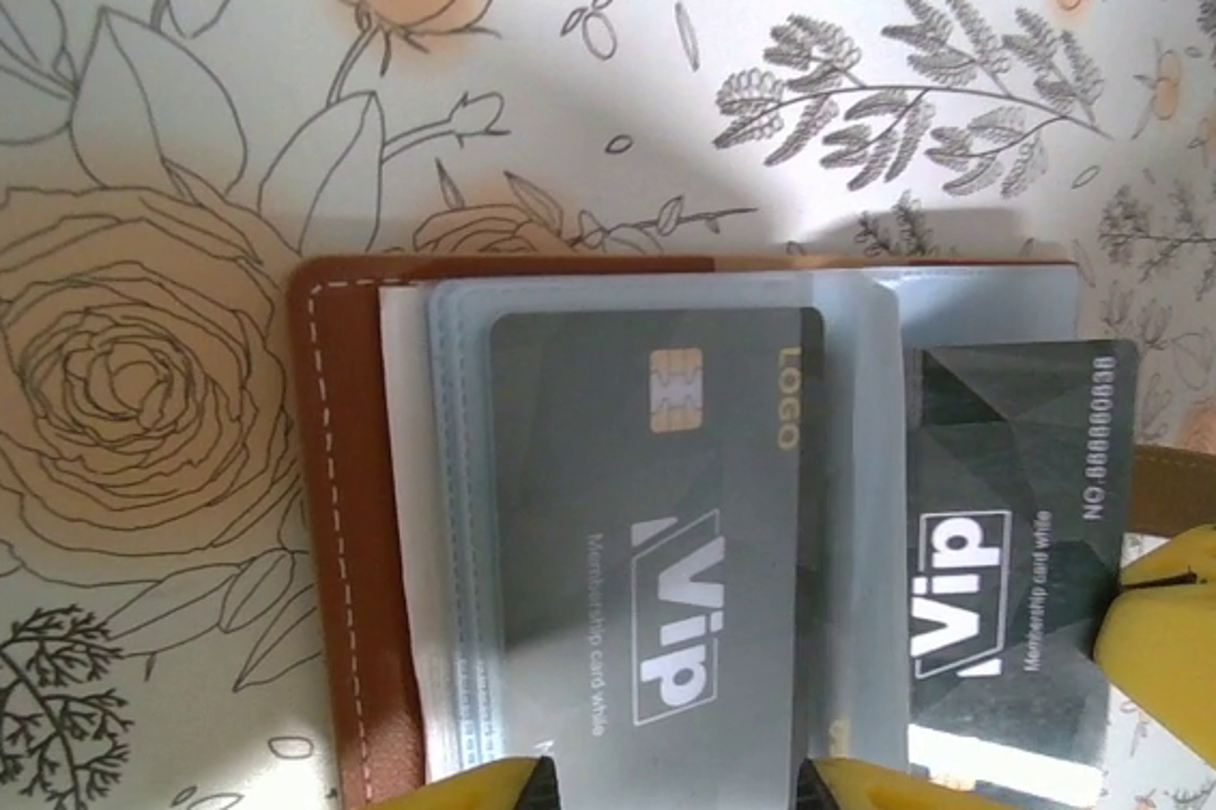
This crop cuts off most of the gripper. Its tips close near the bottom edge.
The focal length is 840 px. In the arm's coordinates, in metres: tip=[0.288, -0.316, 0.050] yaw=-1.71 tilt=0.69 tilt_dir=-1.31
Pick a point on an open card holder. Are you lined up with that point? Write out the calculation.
Open card holder: pixel (355, 510)
Spot straight below the gripper: (576, 721)
Gap right in the image: about -0.024 m
Gap up in the image: about 0.031 m
Image right, in the arm's axes = (cos(yaw), sin(yaw)) = (cos(-1.71), sin(-1.71)) = (-0.139, -0.990)
Image up, in the arm's axes = (-sin(yaw), cos(yaw)) = (0.990, -0.139)
Move = gap right * image right + gap up * image up = -0.024 * (-0.139, -0.990) + 0.031 * (0.990, -0.139) = (0.034, 0.019) m
Goal = tip + move = (0.288, -0.316) + (0.034, 0.019) = (0.322, -0.297) m
Distance to move = sqrt(0.034^2 + 0.019^2) = 0.039 m
Lined up (within 0.02 m)? 0.039 >= 0.02, so no
